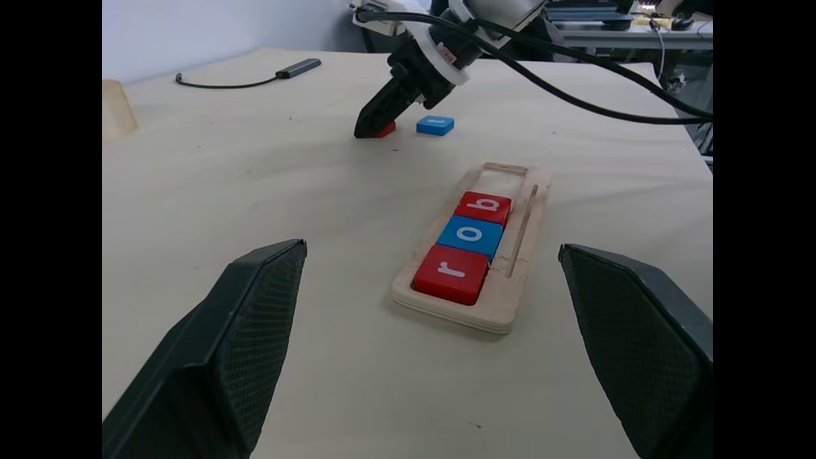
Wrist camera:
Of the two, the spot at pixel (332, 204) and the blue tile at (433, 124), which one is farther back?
blue tile at (433, 124)
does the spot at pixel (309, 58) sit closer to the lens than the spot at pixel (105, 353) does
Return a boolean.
False
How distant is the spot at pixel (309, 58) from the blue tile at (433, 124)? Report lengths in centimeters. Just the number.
44.5
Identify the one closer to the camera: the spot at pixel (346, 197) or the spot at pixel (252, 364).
spot at pixel (252, 364)
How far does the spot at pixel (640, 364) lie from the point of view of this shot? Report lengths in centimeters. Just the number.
6.9
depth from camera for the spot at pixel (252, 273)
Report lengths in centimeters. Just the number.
7.2
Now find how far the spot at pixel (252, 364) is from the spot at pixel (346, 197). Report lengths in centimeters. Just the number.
24.3
